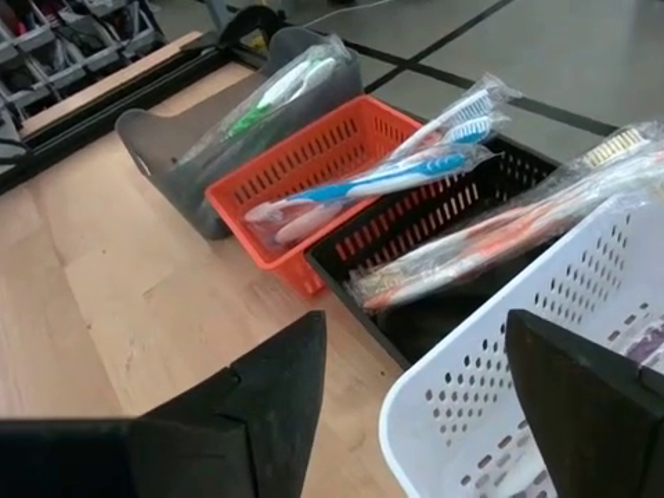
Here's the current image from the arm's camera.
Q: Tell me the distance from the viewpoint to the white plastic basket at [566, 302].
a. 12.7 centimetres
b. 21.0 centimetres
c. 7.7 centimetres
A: b. 21.0 centimetres
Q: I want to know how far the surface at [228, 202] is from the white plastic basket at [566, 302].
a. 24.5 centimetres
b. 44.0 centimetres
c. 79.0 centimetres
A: a. 24.5 centimetres
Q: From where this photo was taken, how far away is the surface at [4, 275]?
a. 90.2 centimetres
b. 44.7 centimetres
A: b. 44.7 centimetres
